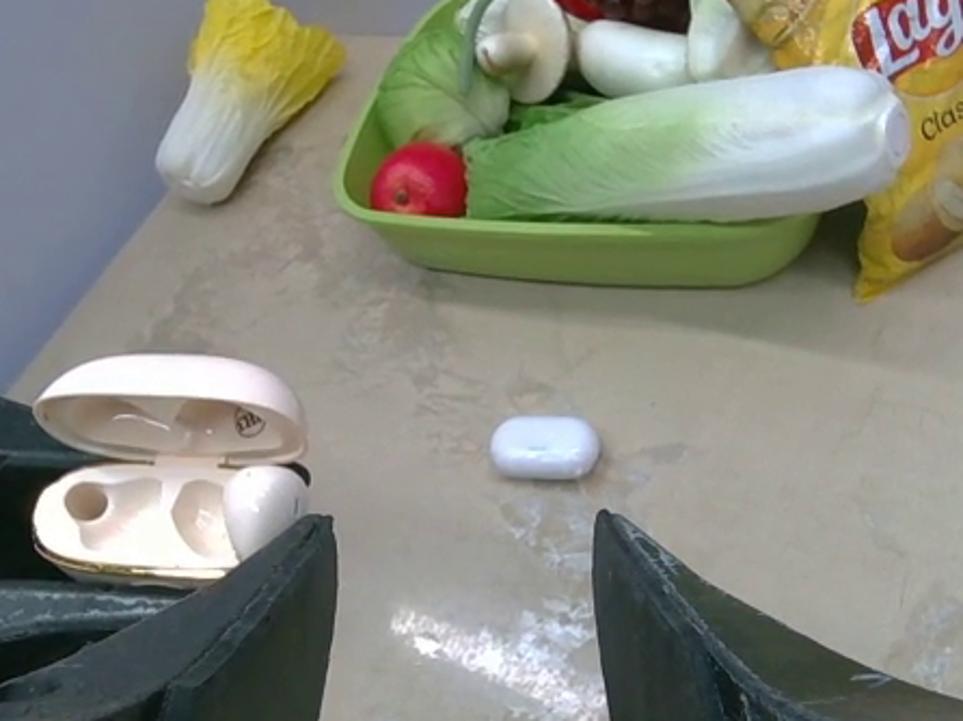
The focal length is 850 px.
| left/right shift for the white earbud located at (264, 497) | Left: 3.4 cm. |
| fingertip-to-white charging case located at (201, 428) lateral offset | Left: 4.9 cm. |
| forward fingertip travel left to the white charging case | 2.1 cm. |
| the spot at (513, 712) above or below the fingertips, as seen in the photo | Below. |
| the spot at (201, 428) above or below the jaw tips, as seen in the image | Above. |
